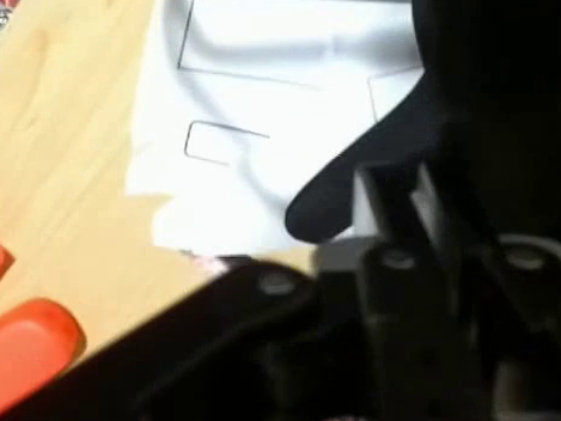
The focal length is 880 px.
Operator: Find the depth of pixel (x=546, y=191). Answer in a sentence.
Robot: The range from the camera to pixel (x=546, y=191) is 28.5 centimeters.
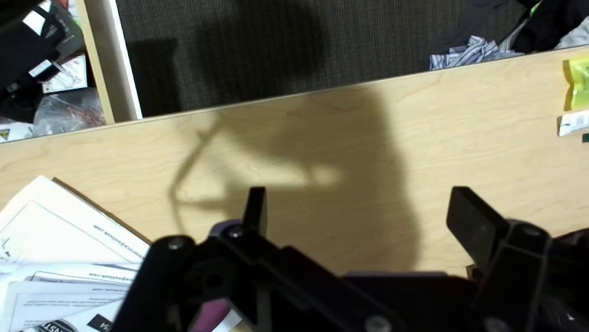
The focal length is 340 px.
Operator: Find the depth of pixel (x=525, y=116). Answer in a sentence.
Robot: The range from the camera to pixel (x=525, y=116) is 40.5 centimeters.
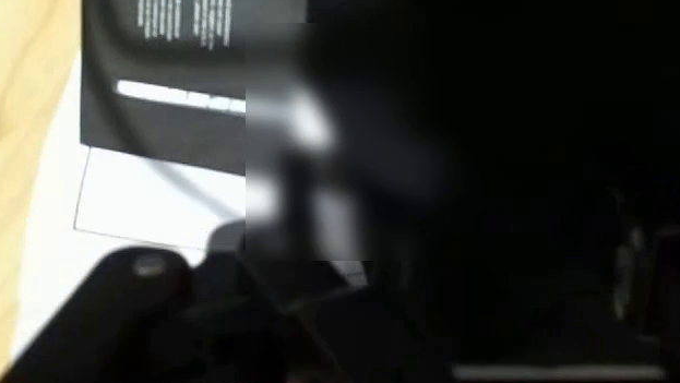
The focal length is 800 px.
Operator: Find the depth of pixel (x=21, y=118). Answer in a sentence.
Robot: The range from the camera to pixel (x=21, y=118) is 23.6 centimeters.
